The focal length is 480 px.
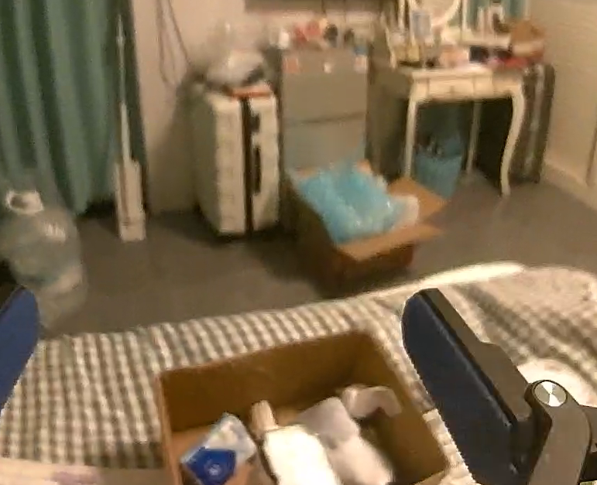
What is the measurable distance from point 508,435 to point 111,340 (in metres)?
0.58

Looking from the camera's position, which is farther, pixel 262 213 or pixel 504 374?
pixel 262 213

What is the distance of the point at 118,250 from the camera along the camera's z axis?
1988 millimetres

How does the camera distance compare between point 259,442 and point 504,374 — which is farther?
point 259,442

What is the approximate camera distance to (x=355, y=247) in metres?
1.68

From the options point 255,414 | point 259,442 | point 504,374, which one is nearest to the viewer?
point 504,374

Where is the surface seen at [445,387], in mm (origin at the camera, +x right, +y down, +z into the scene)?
(32, 32, 98)

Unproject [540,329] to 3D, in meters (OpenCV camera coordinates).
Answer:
(0.323, 0.125, 0.572)

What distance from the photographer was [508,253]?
2.00 m

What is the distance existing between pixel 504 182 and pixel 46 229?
224.2cm

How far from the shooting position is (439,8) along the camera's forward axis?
87.01 inches

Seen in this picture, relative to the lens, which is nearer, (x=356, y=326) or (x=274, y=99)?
(x=356, y=326)

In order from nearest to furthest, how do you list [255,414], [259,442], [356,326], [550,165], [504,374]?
1. [504,374]
2. [259,442]
3. [255,414]
4. [356,326]
5. [550,165]

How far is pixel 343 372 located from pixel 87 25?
6.200ft

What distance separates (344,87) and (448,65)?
600 millimetres

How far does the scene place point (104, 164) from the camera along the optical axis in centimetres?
209.9

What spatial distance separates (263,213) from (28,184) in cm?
109.9

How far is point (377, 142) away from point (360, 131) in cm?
31.9

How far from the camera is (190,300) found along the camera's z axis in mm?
1748

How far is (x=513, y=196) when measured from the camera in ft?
8.03

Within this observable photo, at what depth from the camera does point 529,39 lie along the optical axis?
7.052 feet

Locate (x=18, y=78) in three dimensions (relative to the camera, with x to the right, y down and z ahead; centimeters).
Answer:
(-122.5, -69.7, 174.6)

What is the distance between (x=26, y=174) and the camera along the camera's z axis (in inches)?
76.26
